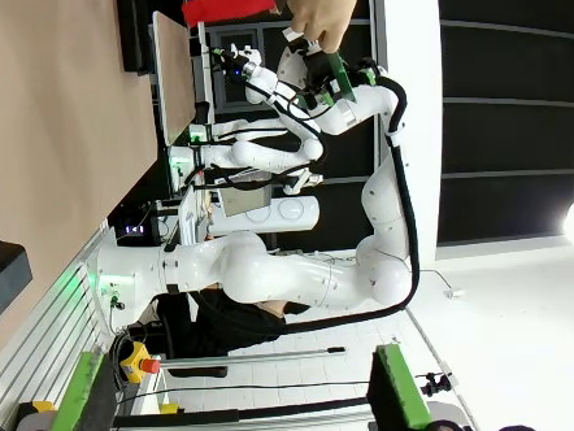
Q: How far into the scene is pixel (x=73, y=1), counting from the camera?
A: 57 cm
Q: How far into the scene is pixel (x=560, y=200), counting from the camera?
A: 571 cm
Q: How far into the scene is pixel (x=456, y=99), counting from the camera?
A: 512 cm
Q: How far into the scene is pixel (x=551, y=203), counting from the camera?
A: 571 cm
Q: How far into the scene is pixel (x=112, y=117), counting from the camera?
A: 75 cm
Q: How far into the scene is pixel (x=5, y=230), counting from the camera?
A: 38 cm
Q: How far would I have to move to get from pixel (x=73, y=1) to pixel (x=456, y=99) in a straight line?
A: 519 cm
